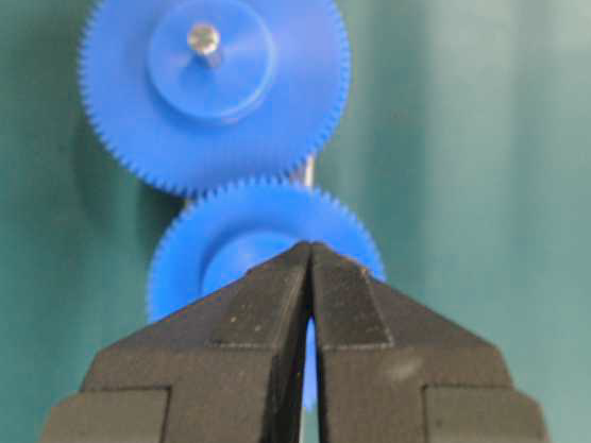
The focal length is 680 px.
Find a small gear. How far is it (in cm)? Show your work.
Pixel: (216, 82)
Endpoints: (81, 89), (348, 89)
Apparent size = 348 − 81 = 267 px
Physical size ≈ 11.6 cm
Distance = focal length × physical size ÷ apparent size = 680 × 11.6 ÷ 267 = 29.5 cm
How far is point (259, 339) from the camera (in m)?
0.101
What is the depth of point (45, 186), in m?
0.345
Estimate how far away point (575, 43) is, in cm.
34.5
